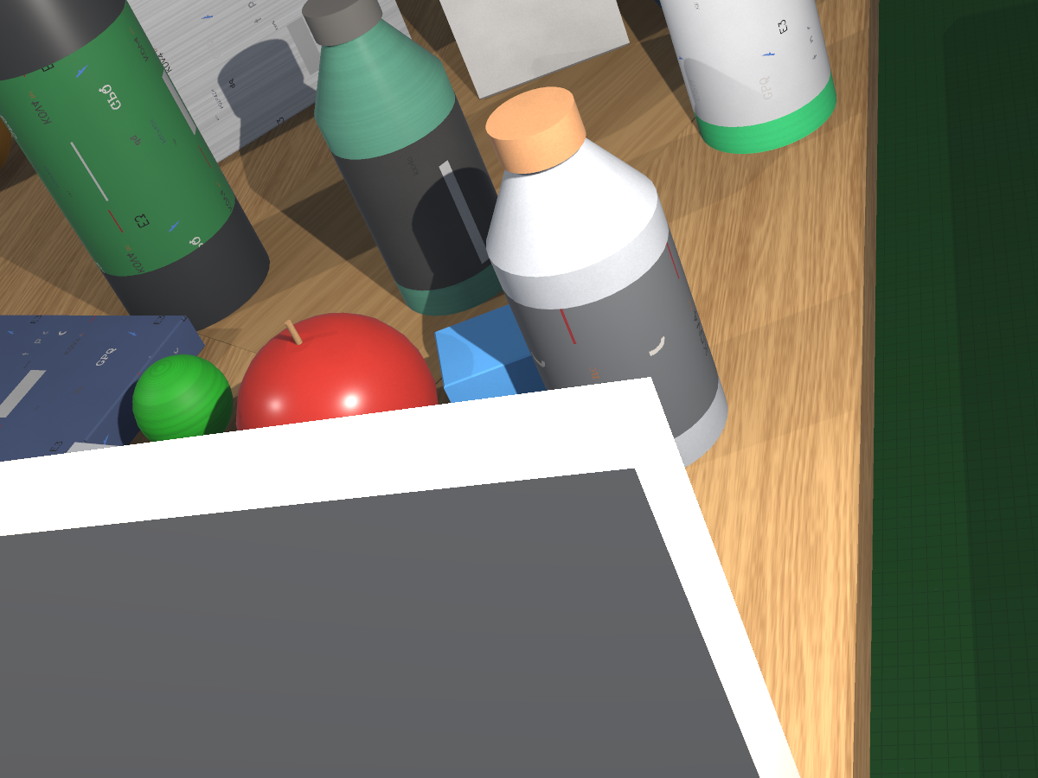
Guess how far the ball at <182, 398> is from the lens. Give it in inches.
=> 23.8 in
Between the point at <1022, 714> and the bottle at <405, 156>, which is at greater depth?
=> The point at <1022, 714>
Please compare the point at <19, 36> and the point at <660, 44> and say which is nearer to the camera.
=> The point at <19, 36>
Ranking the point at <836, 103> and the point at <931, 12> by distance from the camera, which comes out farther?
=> The point at <931, 12>
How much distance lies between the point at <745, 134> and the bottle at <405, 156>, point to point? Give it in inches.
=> 6.4 in
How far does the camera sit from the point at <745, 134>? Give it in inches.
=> 25.8 in
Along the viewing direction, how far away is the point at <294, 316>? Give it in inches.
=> 27.1 in
